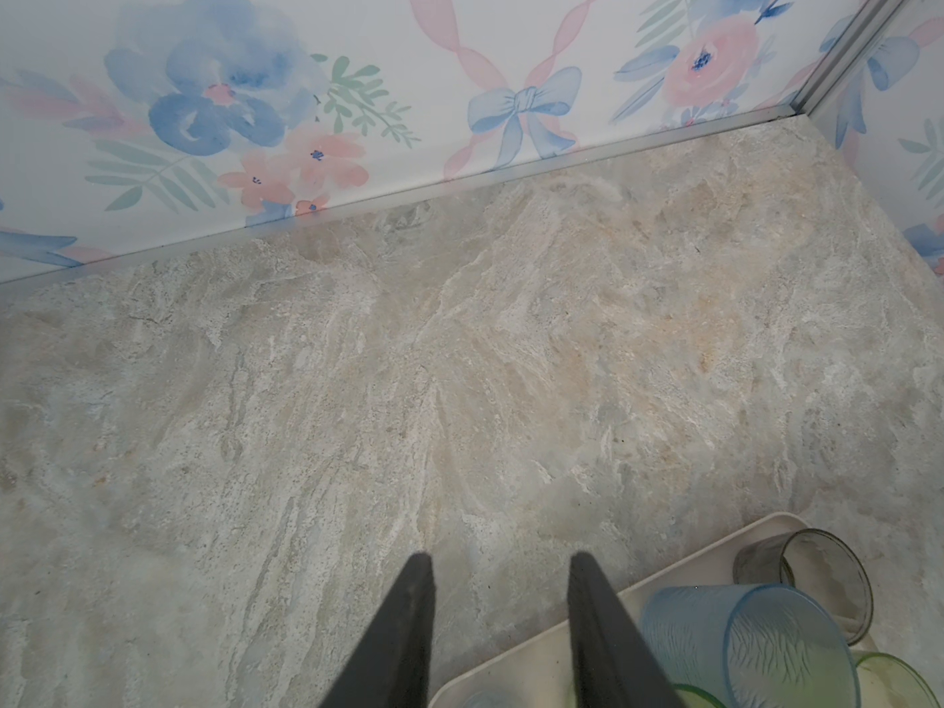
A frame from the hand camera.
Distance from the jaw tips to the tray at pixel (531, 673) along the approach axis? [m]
0.136 m.
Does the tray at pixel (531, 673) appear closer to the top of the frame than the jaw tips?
No.
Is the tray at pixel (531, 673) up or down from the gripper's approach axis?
Down.
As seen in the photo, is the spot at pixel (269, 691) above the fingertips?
No.
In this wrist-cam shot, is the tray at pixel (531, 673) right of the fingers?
Yes.
